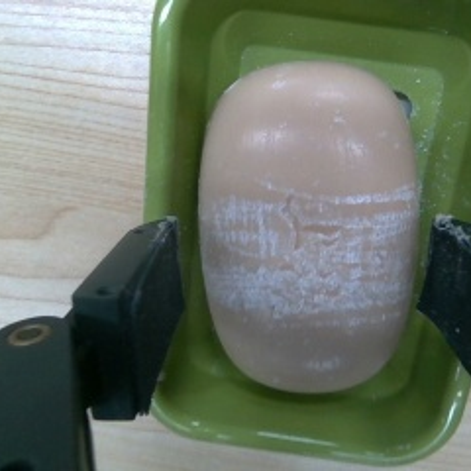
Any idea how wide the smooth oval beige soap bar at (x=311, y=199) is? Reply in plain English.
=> The smooth oval beige soap bar at (x=311, y=199) measures 4.2 centimetres across.
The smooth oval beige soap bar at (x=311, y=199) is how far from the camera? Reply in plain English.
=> The camera is separated from the smooth oval beige soap bar at (x=311, y=199) by 7.7 centimetres.
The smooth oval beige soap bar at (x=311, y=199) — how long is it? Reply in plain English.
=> The actual length of the smooth oval beige soap bar at (x=311, y=199) is close to 6.5 centimetres.
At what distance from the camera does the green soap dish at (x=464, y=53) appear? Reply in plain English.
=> The green soap dish at (x=464, y=53) appears at a camera distance of 11.2 centimetres.
